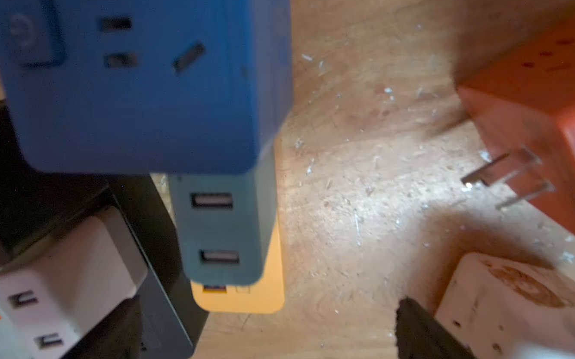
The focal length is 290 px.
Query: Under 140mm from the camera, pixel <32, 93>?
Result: yep
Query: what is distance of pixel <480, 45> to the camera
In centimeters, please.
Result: The camera is 13.1cm from pixel <480, 45>.
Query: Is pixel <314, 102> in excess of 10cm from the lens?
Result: yep
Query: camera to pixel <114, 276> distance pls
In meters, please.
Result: Maybe 0.124m.
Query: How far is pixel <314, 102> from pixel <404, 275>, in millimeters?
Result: Roughly 108mm in a straight line.
